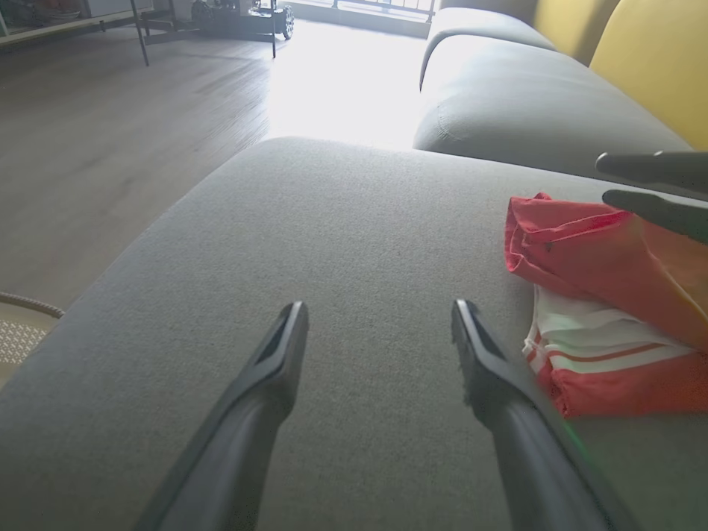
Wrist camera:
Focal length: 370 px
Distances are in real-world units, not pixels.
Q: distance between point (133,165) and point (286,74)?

Looks like 111.9 centimetres.

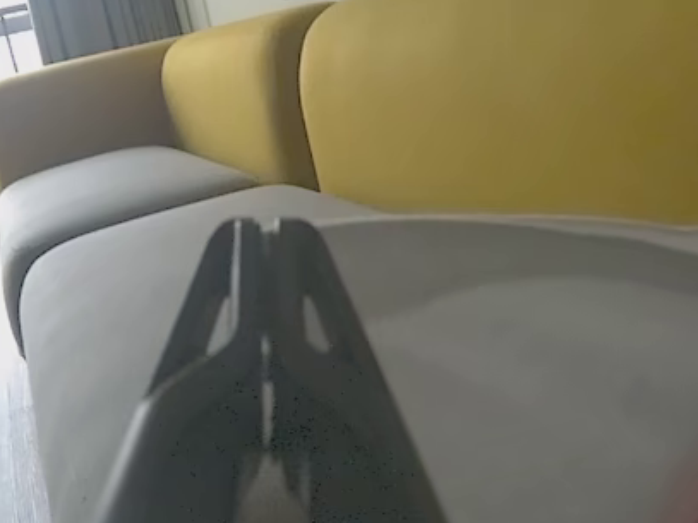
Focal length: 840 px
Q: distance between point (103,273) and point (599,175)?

Looks like 67.0 centimetres.

